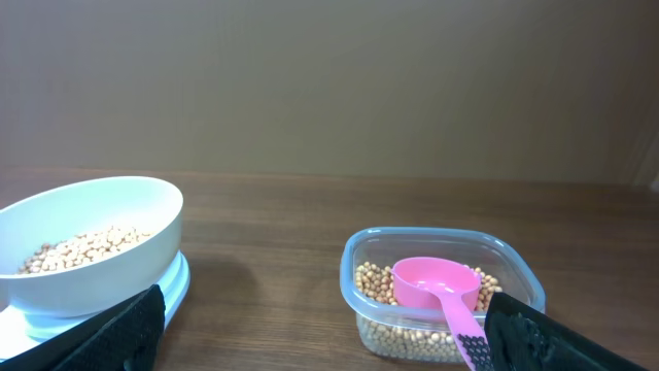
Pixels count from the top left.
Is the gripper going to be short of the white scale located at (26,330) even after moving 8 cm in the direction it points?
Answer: Yes.
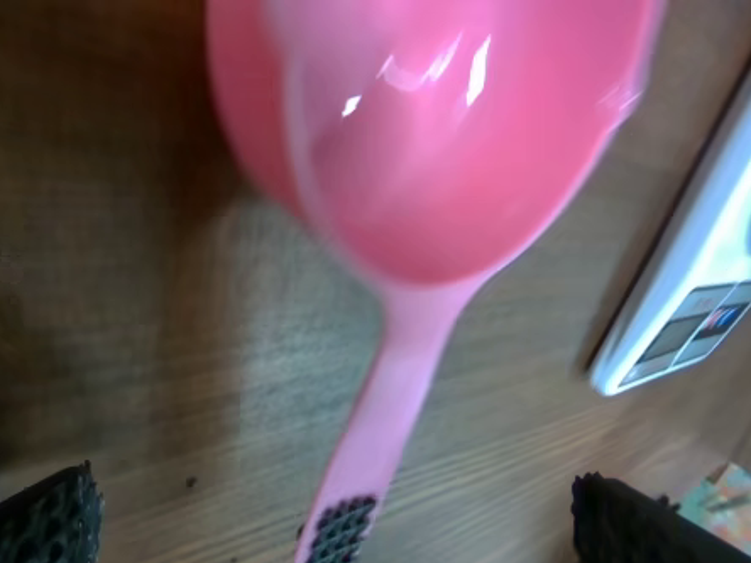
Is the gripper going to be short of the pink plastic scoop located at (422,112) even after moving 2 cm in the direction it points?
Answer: Yes.
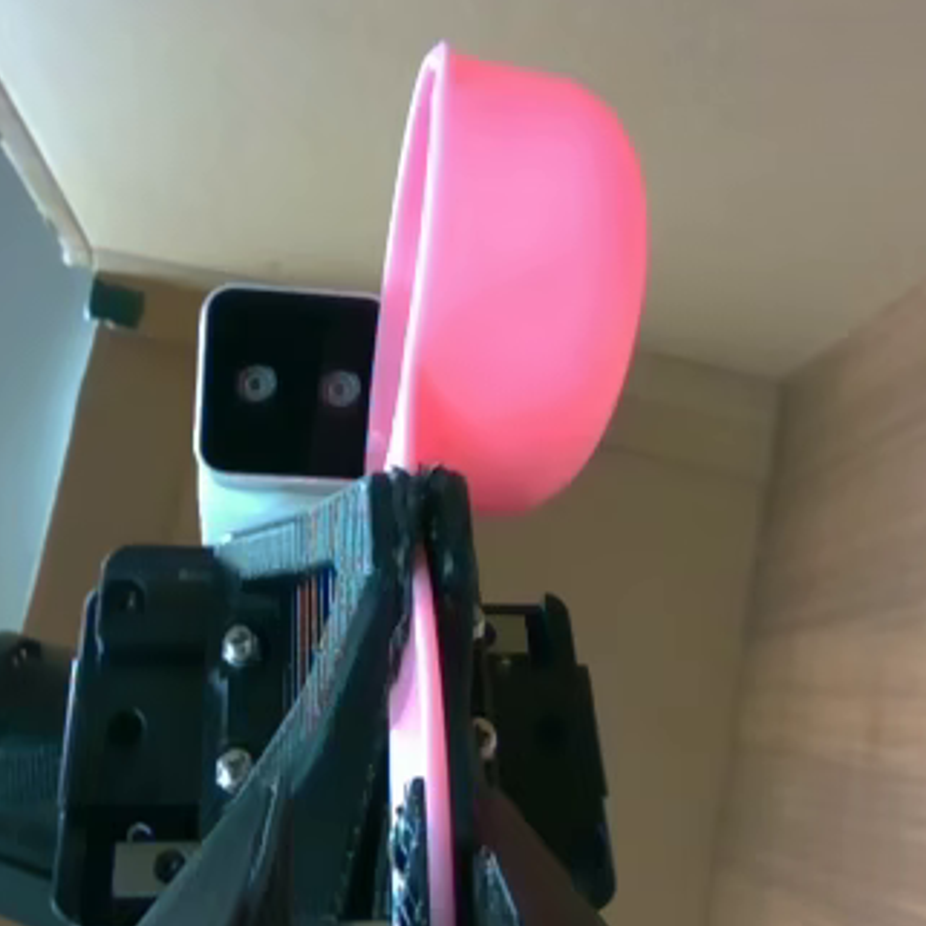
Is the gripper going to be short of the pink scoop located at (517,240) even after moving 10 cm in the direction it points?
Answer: No.
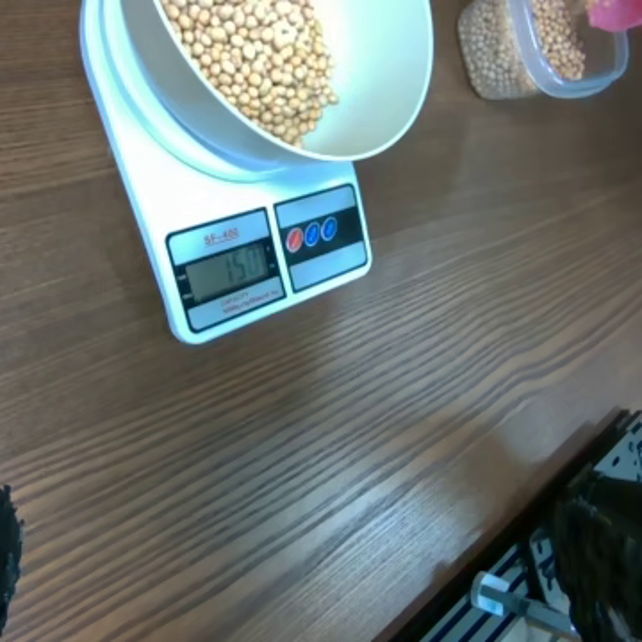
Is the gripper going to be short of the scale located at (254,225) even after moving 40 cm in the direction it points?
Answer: No.
